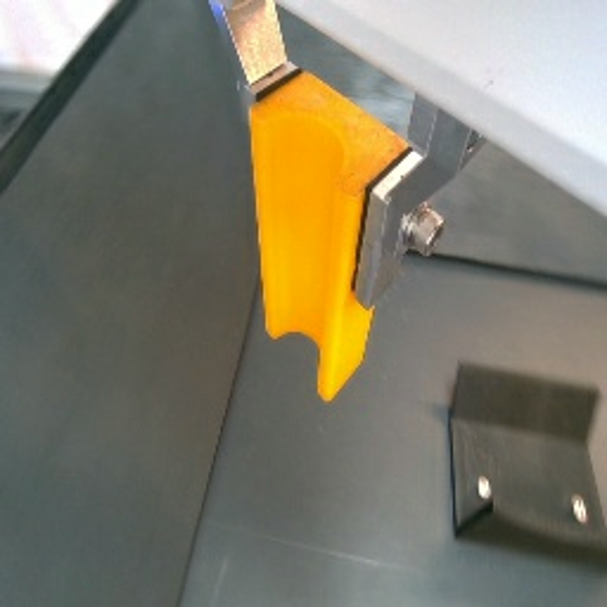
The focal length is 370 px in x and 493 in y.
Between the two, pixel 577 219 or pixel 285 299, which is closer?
pixel 285 299

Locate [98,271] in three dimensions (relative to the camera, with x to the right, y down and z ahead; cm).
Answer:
(-15.1, -2.0, 28.1)

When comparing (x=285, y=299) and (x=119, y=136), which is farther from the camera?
(x=119, y=136)

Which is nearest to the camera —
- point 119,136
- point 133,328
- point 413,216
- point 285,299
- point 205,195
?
point 413,216

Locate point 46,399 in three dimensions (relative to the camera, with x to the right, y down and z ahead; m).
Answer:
(-0.163, 0.046, 0.239)

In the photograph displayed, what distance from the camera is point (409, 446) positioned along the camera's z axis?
0.336m

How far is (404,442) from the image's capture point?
1.109 ft

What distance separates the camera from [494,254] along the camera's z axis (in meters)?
0.413

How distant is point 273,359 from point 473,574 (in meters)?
0.219

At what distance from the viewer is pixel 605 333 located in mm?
387

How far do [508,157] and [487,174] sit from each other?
2.5cm

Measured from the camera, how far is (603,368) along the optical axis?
36.9 cm

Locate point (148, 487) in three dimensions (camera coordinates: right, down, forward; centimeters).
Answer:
(-11.1, 10.2, 27.7)

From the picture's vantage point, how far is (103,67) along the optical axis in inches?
12.53

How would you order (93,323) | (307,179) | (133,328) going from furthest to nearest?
(133,328) > (93,323) > (307,179)

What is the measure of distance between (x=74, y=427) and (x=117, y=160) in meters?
0.167

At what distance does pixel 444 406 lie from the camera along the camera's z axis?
0.353 metres

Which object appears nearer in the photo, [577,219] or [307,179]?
[307,179]

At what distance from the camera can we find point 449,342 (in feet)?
1.258

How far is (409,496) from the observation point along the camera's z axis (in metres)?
0.317

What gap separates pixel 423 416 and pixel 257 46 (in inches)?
11.60

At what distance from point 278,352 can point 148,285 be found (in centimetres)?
13.6

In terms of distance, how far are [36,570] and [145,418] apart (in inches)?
3.68
